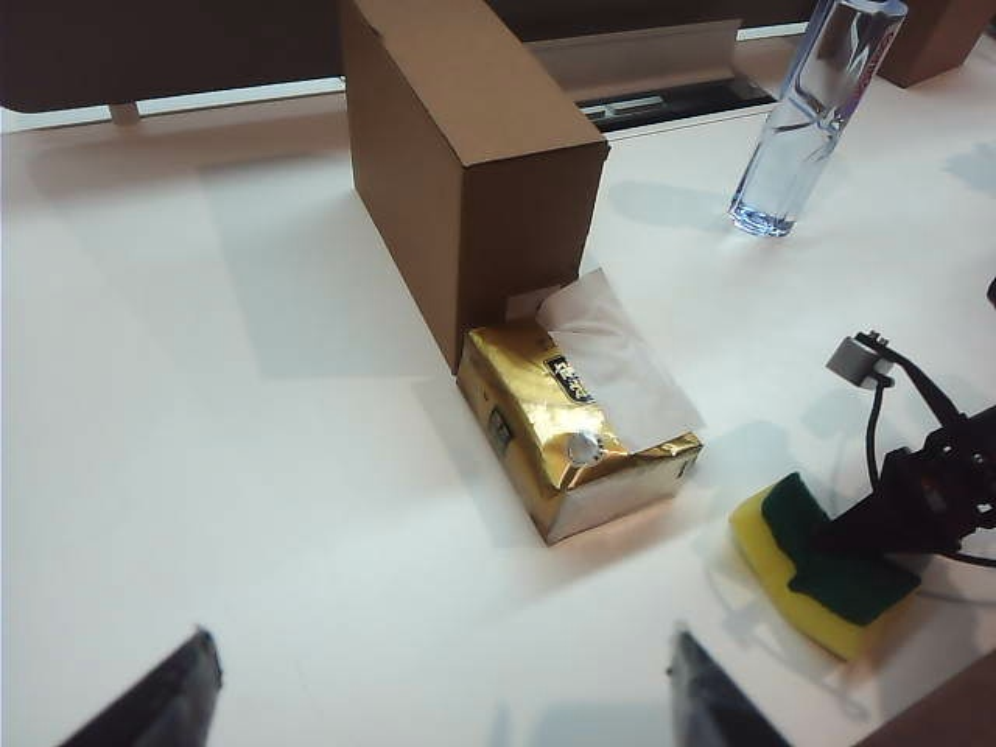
The sponge at pixel [817, 562] — how far ahead of the fingertips along the approach axis? Answer in cm. Digits only.
25.2
Determine how far the end effector tips are from the box at pixel [469, 173]. Answer in cm. Digits only.
31.7
What distance along the pointing axis separates the jaws from the tissue pack at pixel [584, 438]? Answer in cm. Digits only.
27.1
How far do I need to slide sideways to line up with the tissue pack at pixel [584, 438]? Answer in cm. Digits only. Count right as positive.
+4.8
to reach the sponge at pixel [817, 562] do the jaws go right?
yes
